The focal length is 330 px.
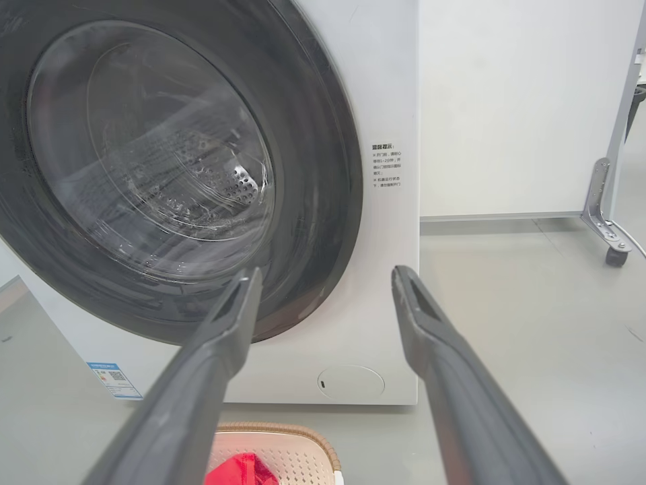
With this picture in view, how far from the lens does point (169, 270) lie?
0.482 metres

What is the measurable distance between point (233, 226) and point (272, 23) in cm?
25.1

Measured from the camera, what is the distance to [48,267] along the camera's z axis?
0.460 metres

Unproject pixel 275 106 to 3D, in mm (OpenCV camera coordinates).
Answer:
(-45, -130, 327)

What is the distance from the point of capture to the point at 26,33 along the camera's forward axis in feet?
1.094

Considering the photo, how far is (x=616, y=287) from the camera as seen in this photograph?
2.527 ft

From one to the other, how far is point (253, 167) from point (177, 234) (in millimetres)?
166

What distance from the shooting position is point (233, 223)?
1.516 ft

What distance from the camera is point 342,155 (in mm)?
322

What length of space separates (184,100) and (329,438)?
568 millimetres

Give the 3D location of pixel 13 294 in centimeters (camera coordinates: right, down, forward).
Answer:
(-111.2, 18.4, 117.4)

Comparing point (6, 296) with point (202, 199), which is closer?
point (202, 199)

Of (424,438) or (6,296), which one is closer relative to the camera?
(424,438)

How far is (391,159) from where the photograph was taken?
1.190 ft

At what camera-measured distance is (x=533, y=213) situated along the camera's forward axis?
987mm

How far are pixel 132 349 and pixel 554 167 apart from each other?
112.3cm

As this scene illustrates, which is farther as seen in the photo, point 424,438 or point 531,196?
point 531,196
